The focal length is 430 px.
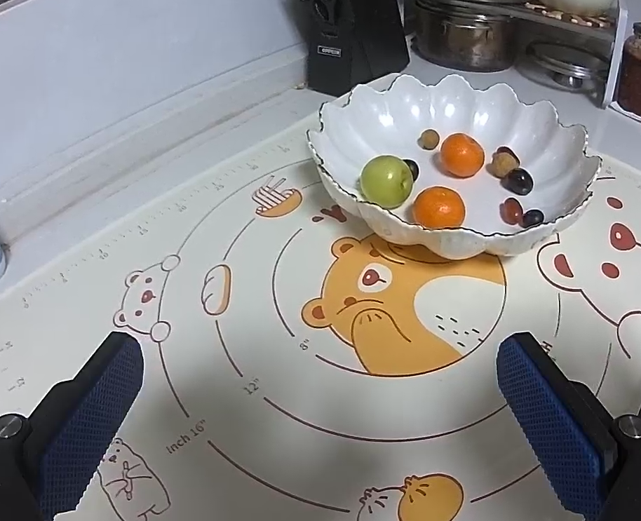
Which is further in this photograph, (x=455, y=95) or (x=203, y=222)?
(x=455, y=95)

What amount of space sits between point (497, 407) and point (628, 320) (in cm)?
14.7

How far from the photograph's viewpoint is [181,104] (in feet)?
1.727

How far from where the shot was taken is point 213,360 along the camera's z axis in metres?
0.311

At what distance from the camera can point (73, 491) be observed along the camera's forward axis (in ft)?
0.236

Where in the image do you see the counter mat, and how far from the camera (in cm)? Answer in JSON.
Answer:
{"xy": [255, 438], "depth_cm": 26.6}

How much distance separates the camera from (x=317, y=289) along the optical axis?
35.3 centimetres

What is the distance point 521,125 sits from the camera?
0.444m

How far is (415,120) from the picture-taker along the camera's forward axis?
480 millimetres

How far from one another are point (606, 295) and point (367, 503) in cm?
26.0

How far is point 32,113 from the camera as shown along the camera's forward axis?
15.19 inches

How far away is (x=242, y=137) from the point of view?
1.768 ft

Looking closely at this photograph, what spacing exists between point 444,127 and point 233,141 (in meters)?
0.267

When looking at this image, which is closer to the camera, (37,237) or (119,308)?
(119,308)

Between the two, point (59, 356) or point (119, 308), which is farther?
point (119, 308)

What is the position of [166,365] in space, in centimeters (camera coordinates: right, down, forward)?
(-11.6, 8.2, 30.8)

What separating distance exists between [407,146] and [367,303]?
0.221 metres

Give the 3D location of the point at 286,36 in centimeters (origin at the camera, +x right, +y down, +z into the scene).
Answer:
(-5.3, -34.4, 60.0)
